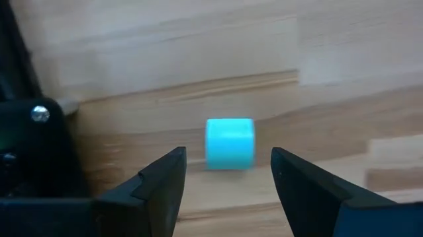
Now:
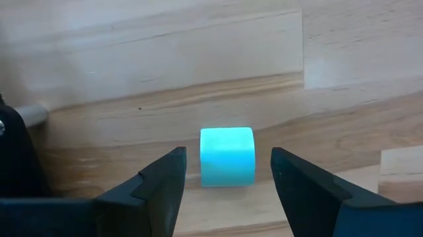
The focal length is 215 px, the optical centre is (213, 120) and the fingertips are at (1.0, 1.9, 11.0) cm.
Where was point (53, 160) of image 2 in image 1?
[85, 144]
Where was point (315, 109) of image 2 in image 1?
[309, 103]
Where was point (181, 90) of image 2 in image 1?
[192, 86]
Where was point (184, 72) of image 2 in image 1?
[195, 70]
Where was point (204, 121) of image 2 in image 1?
[212, 112]
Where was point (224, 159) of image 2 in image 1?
[227, 144]
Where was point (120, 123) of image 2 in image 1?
[140, 114]
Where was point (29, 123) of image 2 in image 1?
[65, 113]
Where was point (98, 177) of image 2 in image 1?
[120, 160]
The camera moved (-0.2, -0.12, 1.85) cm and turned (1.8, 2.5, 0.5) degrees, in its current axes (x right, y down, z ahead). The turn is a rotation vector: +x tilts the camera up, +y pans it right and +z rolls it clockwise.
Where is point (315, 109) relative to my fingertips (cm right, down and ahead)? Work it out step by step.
In image 1: (309, 103)
Lens distortion: small
Without the rotation = (309, 103) rotated by (-1.8, -2.5, -0.5) degrees = (298, 109)
Disparity in x = 298 − 315 = -17 px
Pixels from centre = 298 − 213 = 85 px
Depth = (focal length × move right − pixels from centre × move ahead) ÷ disparity = (215 × (-0.2) − 85 × 1.85) ÷ (-17) = (-43 − 157.25) ÷ (-17) = -200.25 ÷ (-17) = 11.8 cm
Right of the camera = (x − centre x) × depth ÷ focal length = (315 − 213) × 11.8 ÷ 215 = 5.6 cm
Down from the camera = (y − centre y) × depth ÷ focal length = (109 − 120) × 11.8 ÷ 215 = -0.6 cm
From the fingertips = (right, down, depth) − fingertips = (5.6, -0.6, 11.8) − (1.0, 1.9, 11.0) = (4.6, -2.5, 0.8) cm
Would closing now pinch that exact spot? no
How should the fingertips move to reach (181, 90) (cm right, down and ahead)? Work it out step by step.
In image 1: (192, 86)
Lens distortion: small
Without the rotation = (192, 86) rotated by (-1.8, -2.5, -0.5) degrees = (182, 93)
Disparity in y = 93 − 90 = 3 px, too small to triangulate
Depth by eye ≈ 11.9 cm
Right of the camera = (x − centre x) × depth ÷ focal length = (181 − 213) × 11.9 ÷ 215 = -1.8 cm
Down from the camera = (y − centre y) × depth ÷ focal length = (90 − 120) × 11.9 ÷ 215 = -1.7 cm
From the fingertips = (right, down, depth) − fingertips = (-1.8, -1.7, 11.9) − (1.0, 1.9, 11.0) = (-2.8, -3.6, 0.9) cm
Would closing now pinch that exact spot? no
